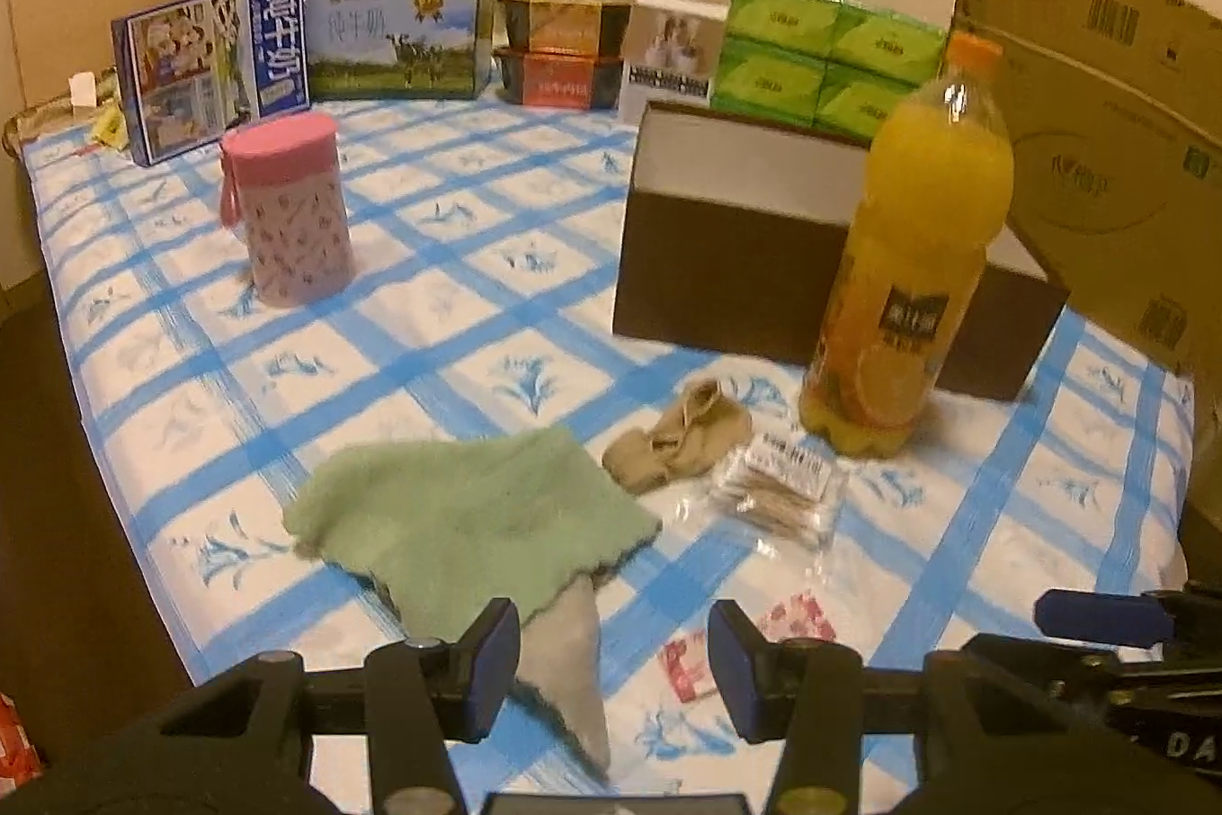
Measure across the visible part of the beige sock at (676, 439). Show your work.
Actual span: about 4.4 cm
Opposite edges: (659, 416), (702, 475)
Span in pixels = sqrt((702 - 659)^2 + (475 - 416)^2) = 73 px
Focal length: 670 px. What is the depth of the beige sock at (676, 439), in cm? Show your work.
Depth = focal length * actual span / span in pixels = 670 * 4.4 / 73 = 40.4 cm
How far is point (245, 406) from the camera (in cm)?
39.5
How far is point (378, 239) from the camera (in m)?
0.56
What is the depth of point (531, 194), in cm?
65.2
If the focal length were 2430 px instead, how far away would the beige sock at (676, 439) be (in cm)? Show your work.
Depth = focal length * actual span / span in pixels = 2430 * 4.4 / 73 = 146.5 cm
